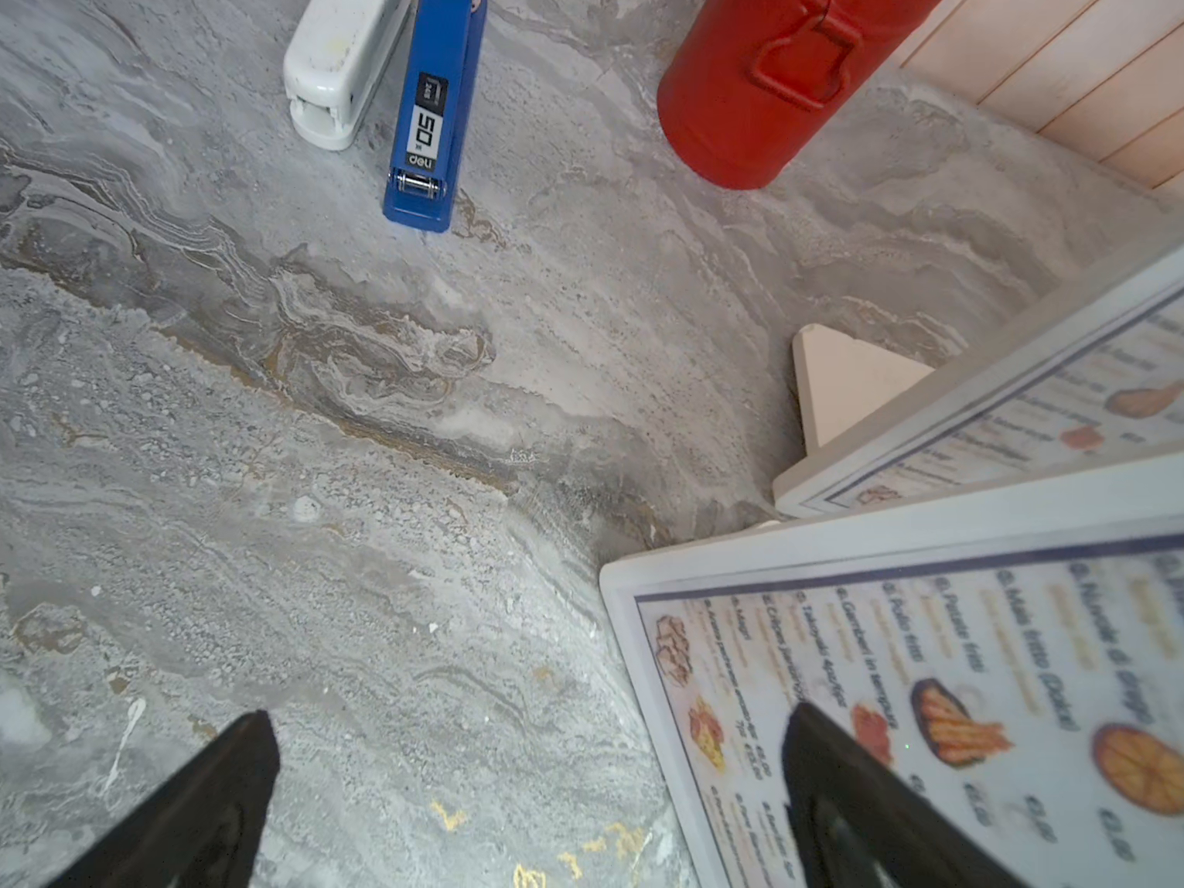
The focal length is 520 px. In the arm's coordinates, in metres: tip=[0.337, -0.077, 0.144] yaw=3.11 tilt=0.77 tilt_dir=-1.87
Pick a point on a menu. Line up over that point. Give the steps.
Menu: pixel (1062, 686)
Spot straight below the gripper: (448, 650)
Offset right in the image ≈ 0.115 m
Offset up in the image ≈ 0.005 m (measured in the arm's xy plane; from this camera angle, the point appears below the landing spot)
Image right, in the arm's axes = (cos(yaw), sin(yaw)) = (cos(3.11), sin(3.11)) = (-1.000, 0.032)
Image up, in the arm's axes = (-sin(yaw), cos(yaw)) = (-0.032, -1.000)
Move = offset right * image right + offset up * image up = 0.115 * (-1.000, 0.032) + 0.005 * (-0.032, -1.000) = (-0.115, -0.001) m
Target = tip + move = (0.337, -0.077) + (-0.115, -0.001) = (0.222, -0.078) m
Length of the move = sqrt((-0.115)^2 + (-0.001)^2) = 0.115 m
Already lined up (within 0.02 m)? 0.115 >= 0.02, so no
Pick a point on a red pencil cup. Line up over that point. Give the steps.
Red pencil cup: pixel (800, 25)
Spot straight below the gripper: (448, 650)
Offset right in the image ≈ 0.129 m
Offset up in the image ≈ 0.241 m
Image right, in the arm's axes = (cos(yaw), sin(yaw)) = (cos(3.11), sin(3.11)) = (-1.000, 0.032)
Image up, in the arm's axes = (-sin(yaw), cos(yaw)) = (-0.032, -1.000)
Move = offset right * image right + offset up * image up = 0.129 * (-1.000, 0.032) + 0.241 * (-0.032, -1.000) = (-0.137, -0.237) m
Target = tip + move = (0.337, -0.077) + (-0.137, -0.237) = (0.200, -0.314) m
Length of the move = sqrt((-0.137)^2 + (-0.237)^2) = 0.274 m
Already lined up (within 0.02 m)? 0.274 >= 0.02, so no
